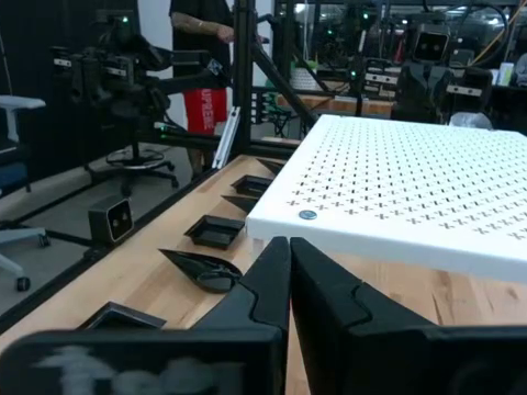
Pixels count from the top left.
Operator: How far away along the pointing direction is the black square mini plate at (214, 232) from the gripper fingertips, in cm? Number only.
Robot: 31.8
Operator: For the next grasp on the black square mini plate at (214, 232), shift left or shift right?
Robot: left
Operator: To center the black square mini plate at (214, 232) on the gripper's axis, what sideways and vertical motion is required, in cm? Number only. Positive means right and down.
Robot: -7.3, 14.9
